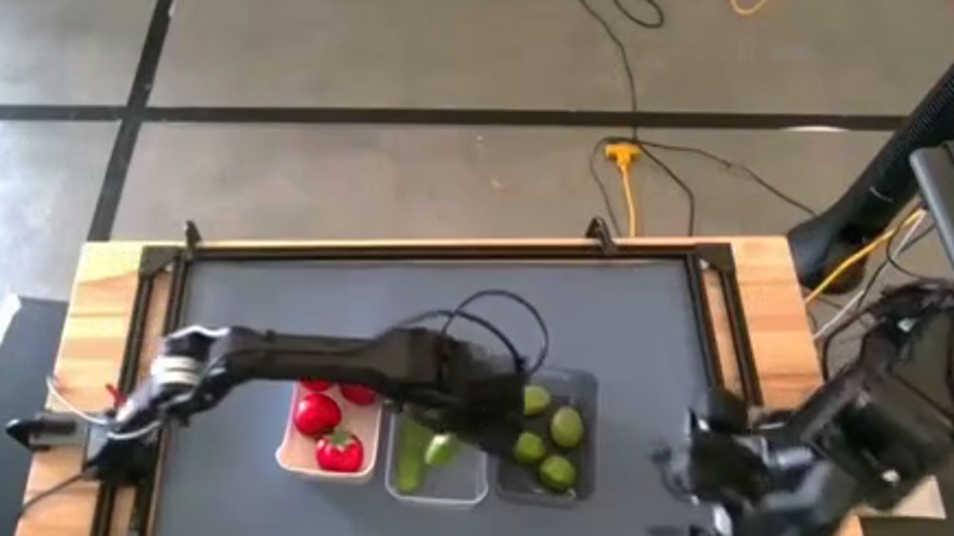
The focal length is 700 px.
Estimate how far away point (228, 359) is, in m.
0.686
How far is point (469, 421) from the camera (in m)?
0.879
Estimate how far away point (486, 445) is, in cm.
86.0
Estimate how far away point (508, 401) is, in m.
0.767
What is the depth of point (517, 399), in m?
0.763
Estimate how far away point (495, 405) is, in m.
0.775
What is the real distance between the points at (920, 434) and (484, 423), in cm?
46.5
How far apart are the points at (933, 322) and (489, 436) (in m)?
0.461
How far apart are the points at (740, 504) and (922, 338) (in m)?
0.202
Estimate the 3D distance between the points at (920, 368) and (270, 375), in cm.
56.1
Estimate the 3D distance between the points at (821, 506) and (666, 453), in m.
0.220
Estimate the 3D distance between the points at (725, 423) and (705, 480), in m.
0.105
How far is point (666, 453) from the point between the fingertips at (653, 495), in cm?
4.5
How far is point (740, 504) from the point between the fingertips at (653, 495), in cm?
10.6
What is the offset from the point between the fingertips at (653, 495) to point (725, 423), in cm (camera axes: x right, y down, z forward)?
5.3, -7.9, -4.9
